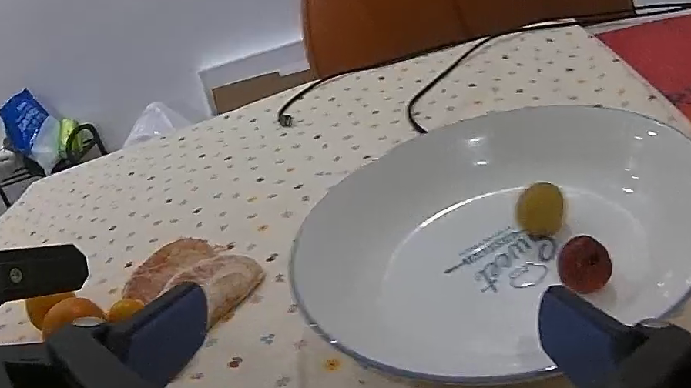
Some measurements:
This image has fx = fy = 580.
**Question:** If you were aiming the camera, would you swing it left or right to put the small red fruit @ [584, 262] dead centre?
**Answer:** right

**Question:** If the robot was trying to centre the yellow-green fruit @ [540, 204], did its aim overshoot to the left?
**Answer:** yes

